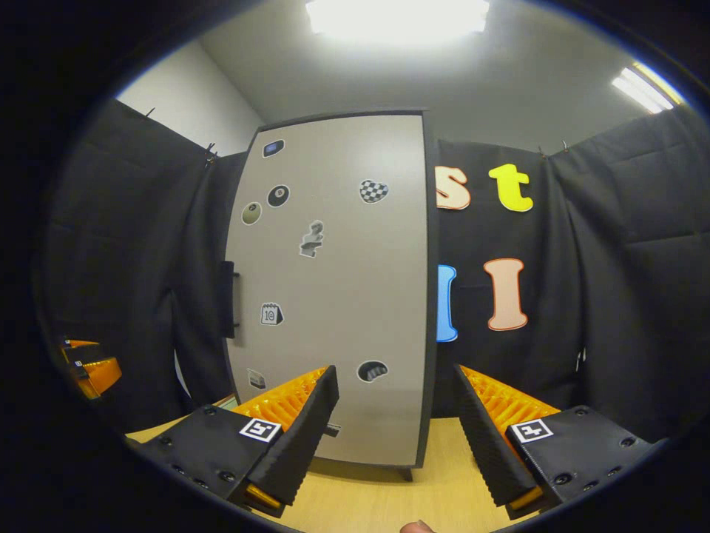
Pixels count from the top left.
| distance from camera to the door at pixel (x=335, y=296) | 33.7 cm. |
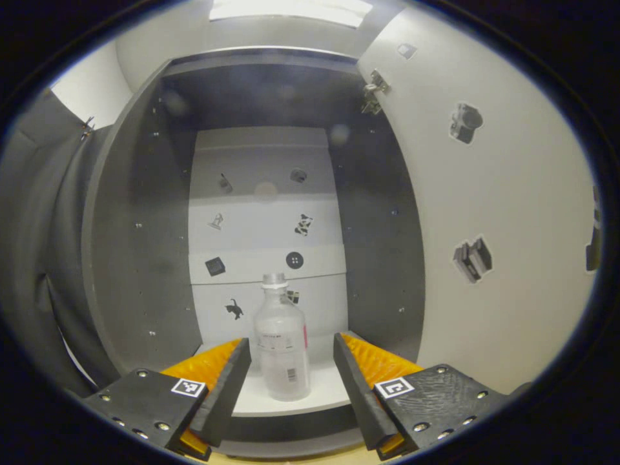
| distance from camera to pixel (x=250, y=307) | 8.3 cm. |
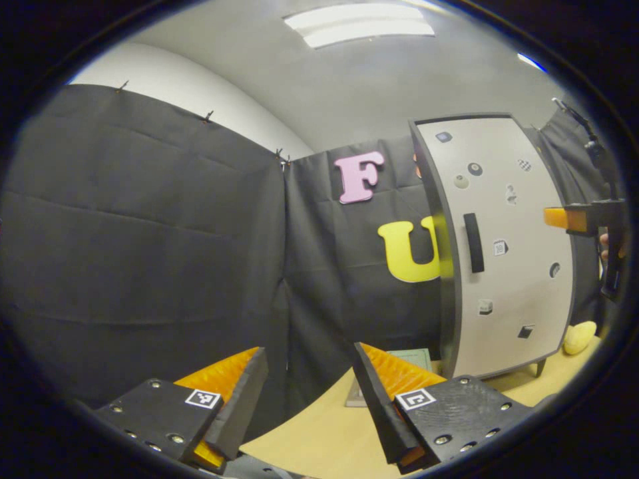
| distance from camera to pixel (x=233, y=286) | 82.6 cm. |
